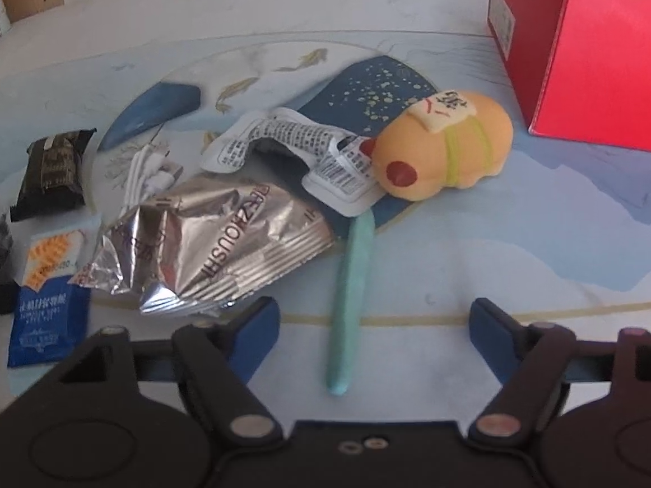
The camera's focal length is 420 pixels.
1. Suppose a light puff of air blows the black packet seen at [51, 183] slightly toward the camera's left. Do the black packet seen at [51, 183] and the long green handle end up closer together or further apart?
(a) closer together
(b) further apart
b
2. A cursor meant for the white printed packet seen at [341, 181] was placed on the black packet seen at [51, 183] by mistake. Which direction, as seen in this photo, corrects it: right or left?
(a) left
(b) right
b
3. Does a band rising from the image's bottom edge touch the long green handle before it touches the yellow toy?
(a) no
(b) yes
b
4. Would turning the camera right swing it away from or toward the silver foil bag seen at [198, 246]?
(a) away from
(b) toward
a
